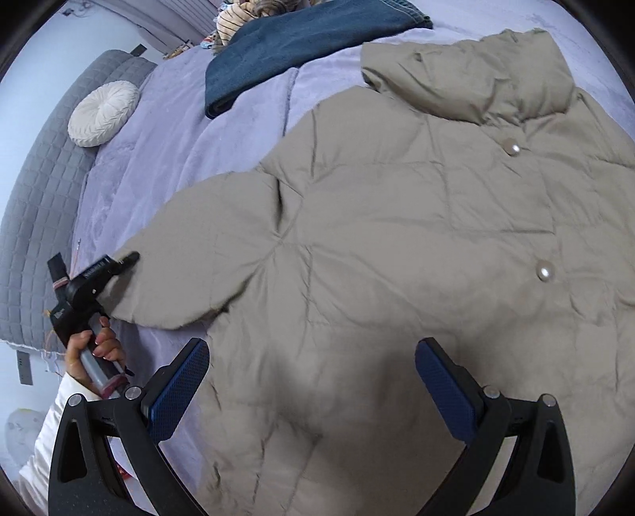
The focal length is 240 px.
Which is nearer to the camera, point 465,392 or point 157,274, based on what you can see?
point 465,392

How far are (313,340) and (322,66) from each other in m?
0.391

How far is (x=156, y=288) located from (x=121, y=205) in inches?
15.98

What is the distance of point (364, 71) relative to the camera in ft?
0.600

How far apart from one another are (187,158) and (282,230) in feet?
0.938

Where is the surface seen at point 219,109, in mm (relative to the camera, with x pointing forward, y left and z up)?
(359, 168, 299)

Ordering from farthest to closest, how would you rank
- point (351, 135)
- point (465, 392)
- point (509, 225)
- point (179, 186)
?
point (179, 186)
point (351, 135)
point (509, 225)
point (465, 392)

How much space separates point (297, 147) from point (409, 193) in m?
0.122

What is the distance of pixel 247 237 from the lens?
8.61 inches

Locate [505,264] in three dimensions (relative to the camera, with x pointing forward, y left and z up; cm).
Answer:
(13.4, -14.1, 0.4)

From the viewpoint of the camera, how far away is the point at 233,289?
208 mm

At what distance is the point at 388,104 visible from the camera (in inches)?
7.36

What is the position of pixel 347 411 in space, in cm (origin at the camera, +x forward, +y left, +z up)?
(14.6, -2.6, -9.7)

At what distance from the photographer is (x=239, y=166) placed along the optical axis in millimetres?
295

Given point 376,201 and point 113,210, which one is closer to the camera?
point 376,201

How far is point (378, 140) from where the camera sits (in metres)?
0.190

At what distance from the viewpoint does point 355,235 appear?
18.5 centimetres

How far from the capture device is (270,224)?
21.5cm

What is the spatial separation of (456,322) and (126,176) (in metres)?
0.761

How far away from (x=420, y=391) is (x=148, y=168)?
618 mm

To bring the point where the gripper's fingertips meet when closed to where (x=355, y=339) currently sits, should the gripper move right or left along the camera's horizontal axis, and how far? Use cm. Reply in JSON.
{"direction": "right", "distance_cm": 3.1}

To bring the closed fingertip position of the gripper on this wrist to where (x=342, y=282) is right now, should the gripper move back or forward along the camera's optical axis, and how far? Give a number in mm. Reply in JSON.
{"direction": "forward", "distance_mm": 50}

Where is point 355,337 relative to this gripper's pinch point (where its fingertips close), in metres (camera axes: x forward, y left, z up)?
(0.033, -0.030, -0.010)

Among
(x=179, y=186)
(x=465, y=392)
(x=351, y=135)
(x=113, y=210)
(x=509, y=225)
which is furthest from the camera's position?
(x=113, y=210)

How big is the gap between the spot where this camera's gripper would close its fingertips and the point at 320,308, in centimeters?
5.1

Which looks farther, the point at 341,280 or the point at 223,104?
the point at 223,104

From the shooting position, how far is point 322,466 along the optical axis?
0.147 meters
